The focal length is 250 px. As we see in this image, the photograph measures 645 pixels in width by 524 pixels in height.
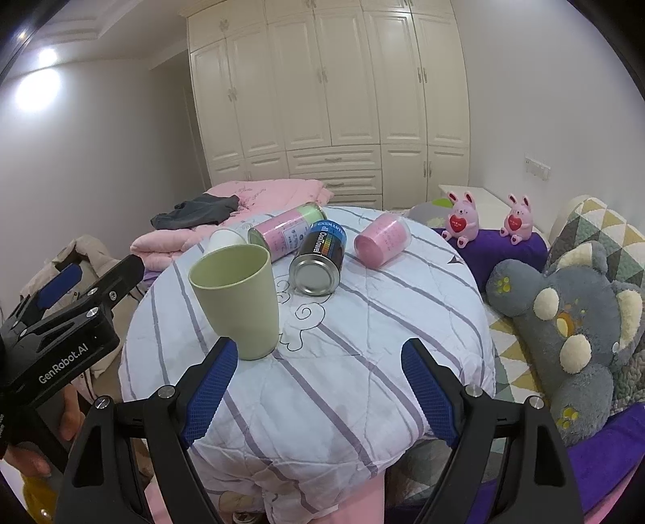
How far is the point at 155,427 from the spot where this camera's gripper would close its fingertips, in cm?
9.2

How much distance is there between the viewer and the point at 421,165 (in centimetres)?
180.2

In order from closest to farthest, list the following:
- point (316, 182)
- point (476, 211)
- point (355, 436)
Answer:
point (355, 436)
point (476, 211)
point (316, 182)

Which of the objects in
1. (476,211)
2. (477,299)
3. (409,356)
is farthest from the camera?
(476,211)

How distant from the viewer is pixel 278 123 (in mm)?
1787

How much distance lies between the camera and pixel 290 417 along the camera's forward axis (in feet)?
0.60

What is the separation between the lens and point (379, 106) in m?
1.58

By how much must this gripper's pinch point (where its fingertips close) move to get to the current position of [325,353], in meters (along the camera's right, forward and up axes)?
(0.006, 0.112, -0.040)

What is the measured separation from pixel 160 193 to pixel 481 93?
355.1cm

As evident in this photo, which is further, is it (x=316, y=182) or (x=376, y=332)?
(x=316, y=182)

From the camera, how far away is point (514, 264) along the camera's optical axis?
58.7 centimetres

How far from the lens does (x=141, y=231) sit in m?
2.38

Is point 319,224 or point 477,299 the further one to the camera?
point 319,224

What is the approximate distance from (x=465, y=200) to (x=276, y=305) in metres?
0.66

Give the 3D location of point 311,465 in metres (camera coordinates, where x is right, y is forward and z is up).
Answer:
(-0.005, 0.155, -0.149)

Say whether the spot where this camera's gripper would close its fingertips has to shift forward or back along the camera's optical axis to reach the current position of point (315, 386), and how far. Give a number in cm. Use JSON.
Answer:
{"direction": "forward", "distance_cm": 8.0}

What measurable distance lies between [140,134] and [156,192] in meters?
0.81

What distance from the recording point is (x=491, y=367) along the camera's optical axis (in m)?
0.23

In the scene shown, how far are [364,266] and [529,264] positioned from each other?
66.7 centimetres

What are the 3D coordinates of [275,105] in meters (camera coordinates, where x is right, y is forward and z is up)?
(-0.358, 1.689, 1.420)

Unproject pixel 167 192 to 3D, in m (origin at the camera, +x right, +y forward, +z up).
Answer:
(-2.014, 2.730, 1.112)

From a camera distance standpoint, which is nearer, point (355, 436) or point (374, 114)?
point (355, 436)

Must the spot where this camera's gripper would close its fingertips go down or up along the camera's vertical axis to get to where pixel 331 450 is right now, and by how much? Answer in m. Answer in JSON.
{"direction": "down", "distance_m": 0.101}

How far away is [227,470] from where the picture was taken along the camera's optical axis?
0.527ft

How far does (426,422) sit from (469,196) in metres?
0.66

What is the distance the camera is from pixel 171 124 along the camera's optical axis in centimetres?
252.8

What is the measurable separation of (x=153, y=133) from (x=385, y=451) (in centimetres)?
360.5
